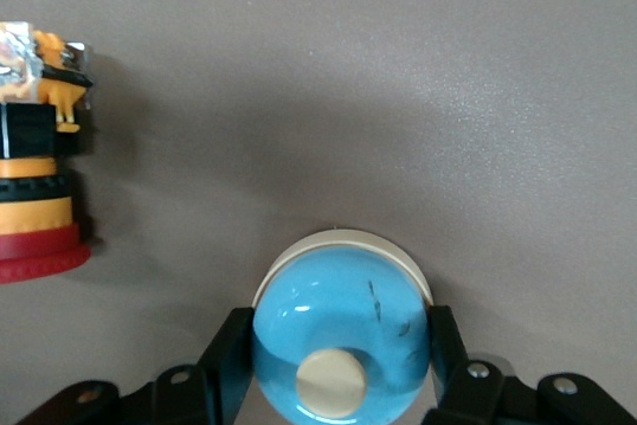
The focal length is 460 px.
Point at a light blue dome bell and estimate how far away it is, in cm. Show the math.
Position in the image: (340, 345)
Edges: (254, 330), (427, 337)
Size in the image = √((427 − 254)² + (337 − 330)²) = 173 px
Physical size ≈ 5.2 cm
Depth = focal length × physical size / size in the image = 460 × 5.2 / 173 = 13.8 cm
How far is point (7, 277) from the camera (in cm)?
13.1
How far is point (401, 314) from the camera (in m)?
0.132
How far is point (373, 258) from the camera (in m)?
0.143
